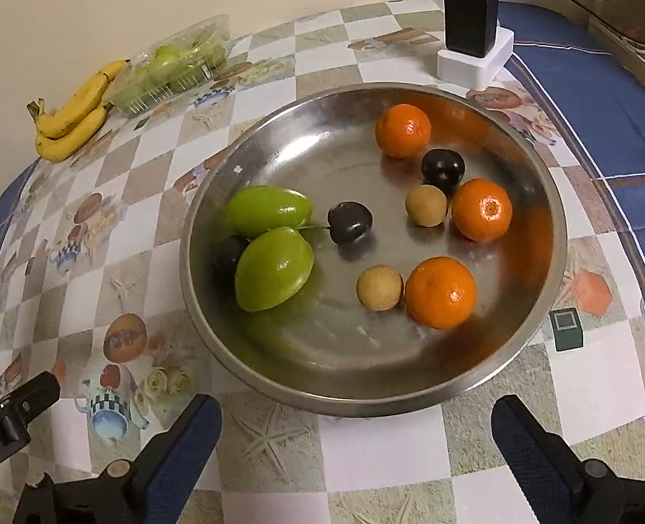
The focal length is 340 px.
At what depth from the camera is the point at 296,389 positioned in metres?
0.145

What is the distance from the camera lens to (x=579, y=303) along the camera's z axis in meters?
0.154

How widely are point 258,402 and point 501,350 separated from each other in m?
0.133

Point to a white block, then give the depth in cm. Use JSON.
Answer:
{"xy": [463, 68], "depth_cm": 24.4}

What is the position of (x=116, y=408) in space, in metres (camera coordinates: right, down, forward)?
(-0.157, 0.101, 0.198)

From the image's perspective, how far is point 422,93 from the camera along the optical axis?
22.0 centimetres

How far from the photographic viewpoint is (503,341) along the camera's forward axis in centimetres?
13.3

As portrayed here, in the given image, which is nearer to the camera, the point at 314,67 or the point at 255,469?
the point at 255,469

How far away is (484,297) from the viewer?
17.1 cm

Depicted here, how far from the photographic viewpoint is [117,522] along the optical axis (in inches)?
1.70

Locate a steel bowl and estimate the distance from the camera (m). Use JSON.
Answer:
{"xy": [530, 321], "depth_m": 0.130}

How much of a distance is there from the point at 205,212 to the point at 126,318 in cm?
10.8

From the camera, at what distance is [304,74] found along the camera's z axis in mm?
319

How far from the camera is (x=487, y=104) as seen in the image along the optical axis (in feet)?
0.799

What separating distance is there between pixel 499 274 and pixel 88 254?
359 millimetres

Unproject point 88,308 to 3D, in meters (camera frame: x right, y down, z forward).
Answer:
(-0.216, 0.035, 0.252)

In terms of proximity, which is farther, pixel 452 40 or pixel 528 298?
pixel 452 40

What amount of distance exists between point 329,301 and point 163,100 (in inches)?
15.22

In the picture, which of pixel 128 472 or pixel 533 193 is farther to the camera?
pixel 533 193
